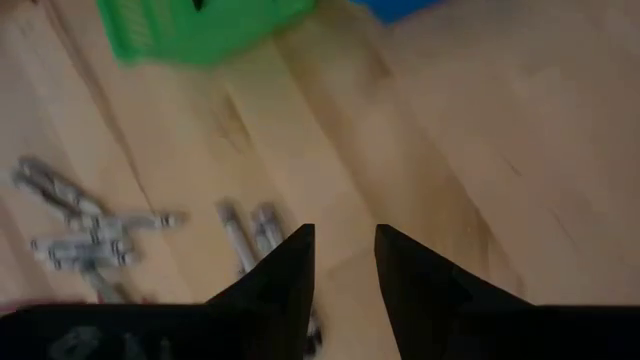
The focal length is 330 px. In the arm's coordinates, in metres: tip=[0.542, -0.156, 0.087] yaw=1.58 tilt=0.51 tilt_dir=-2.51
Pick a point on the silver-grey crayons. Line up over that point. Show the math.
Silver-grey crayons: pixel (240, 237)
Spot straight below the gripper: (382, 224)
Gap right in the image ≈ -0.087 m
Gap up in the image ≈ -0.009 m
Image right, in the arm's axes = (cos(yaw), sin(yaw)) = (cos(1.58), sin(1.58)) = (-0.009, 1.000)
Image up, in the arm's axes = (-sin(yaw), cos(yaw)) = (-1.000, -0.009)
Move = gap right × image right + gap up × image up = -0.087 × (-0.009, 1.000) + (-0.009) × (-1.000, -0.009) = (0.010, -0.087) m
Target = tip + move = (0.542, -0.156) + (0.010, -0.087) = (0.552, -0.243) m
Distance to move = √(0.010² + (-0.087)²) = 0.088 m
Lined up before moving (within 0.02 m)? 0.088 ≥ 0.02, so no
